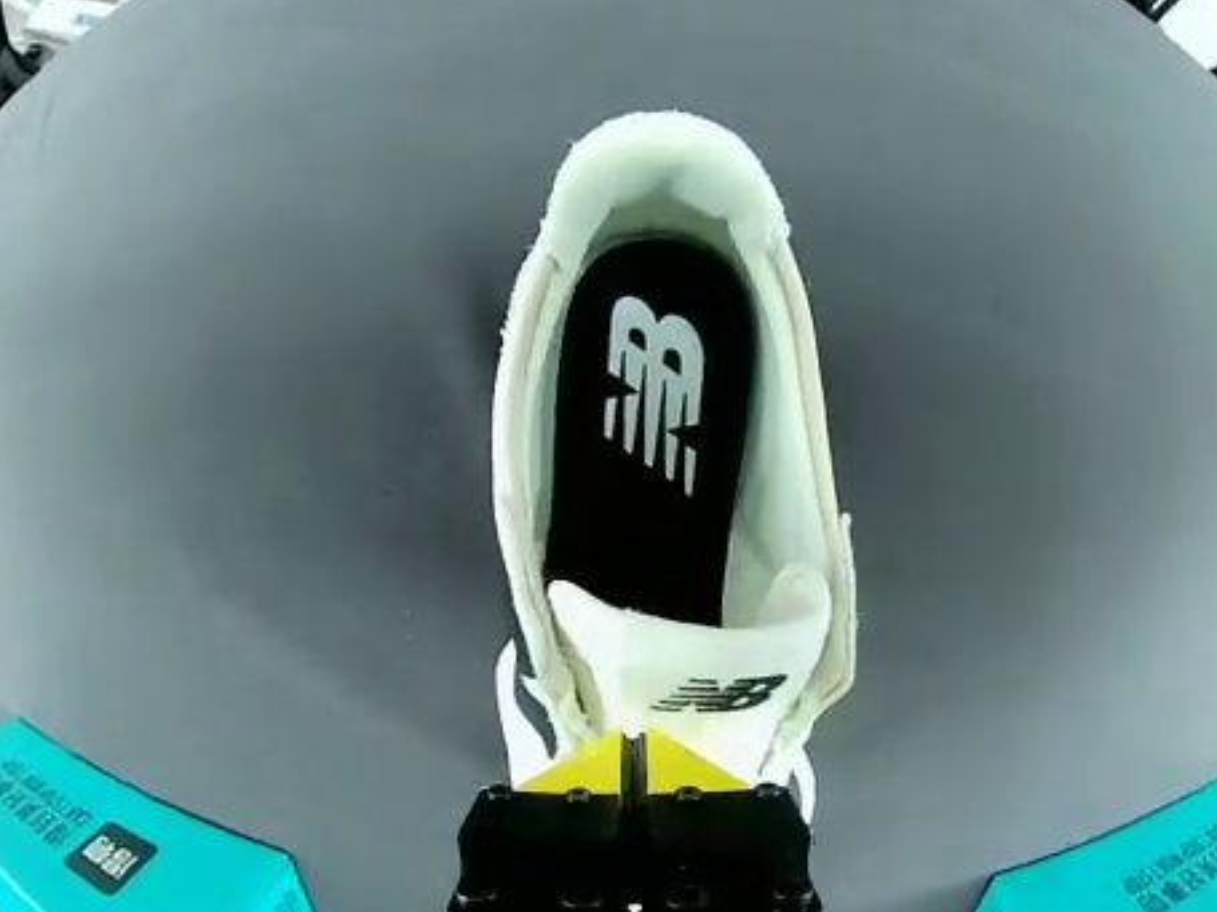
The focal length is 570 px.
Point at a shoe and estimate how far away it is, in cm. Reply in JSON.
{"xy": [675, 536], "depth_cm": 17.7}
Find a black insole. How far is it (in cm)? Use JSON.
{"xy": [656, 357], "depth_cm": 16.7}
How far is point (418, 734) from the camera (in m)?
0.228
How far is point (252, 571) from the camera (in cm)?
21.8
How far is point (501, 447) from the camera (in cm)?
12.8
